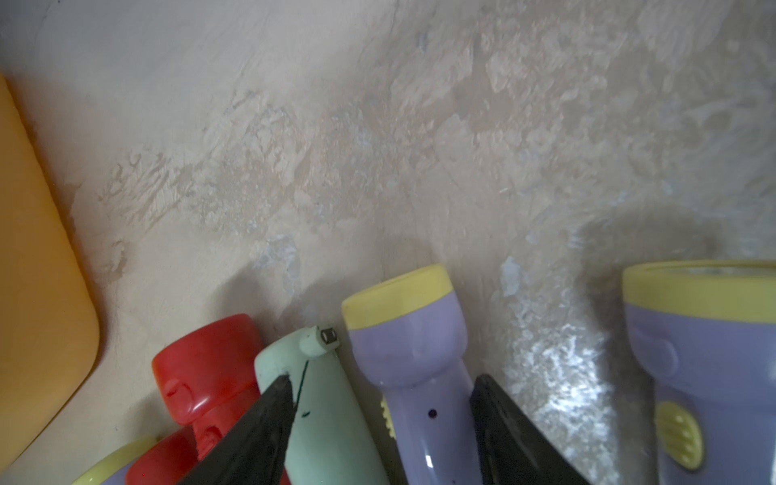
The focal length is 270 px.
The lilac flashlight at (413, 344), left or right of the fingertips, and how much?
Answer: right: 0.010 m
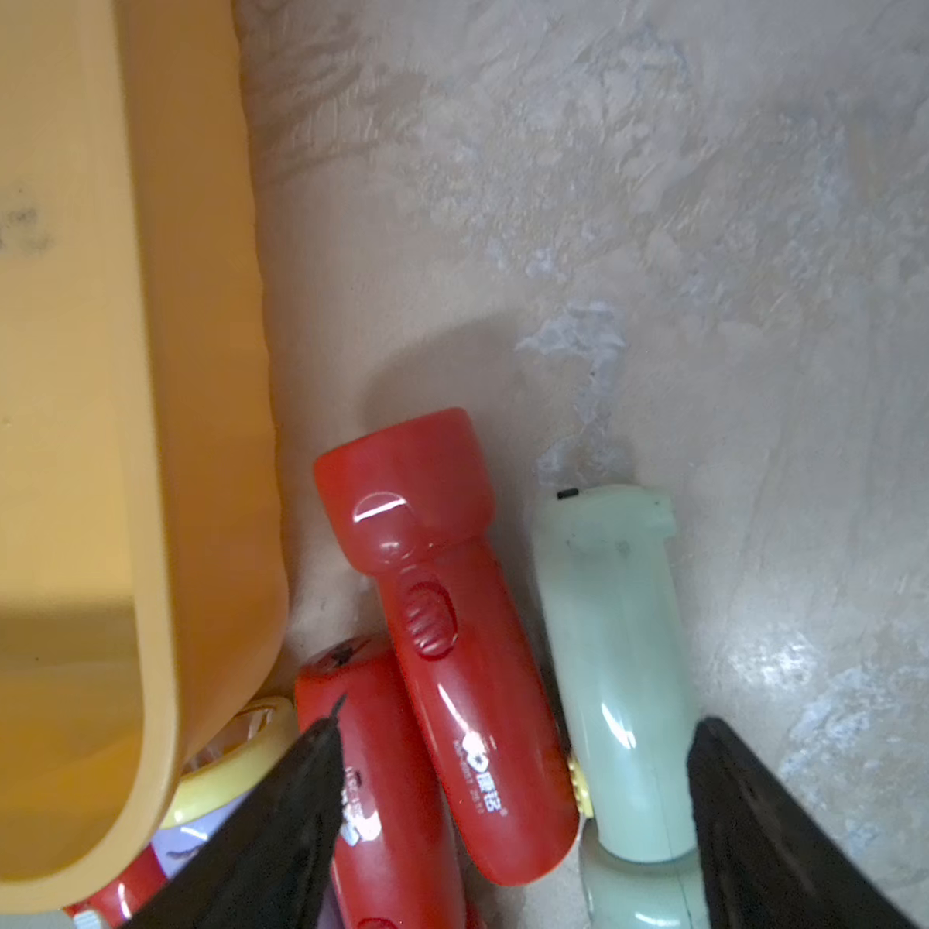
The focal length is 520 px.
The red flashlight at (452, 628), left or right of the fingertips, and how much?
Answer: left: 0.018 m
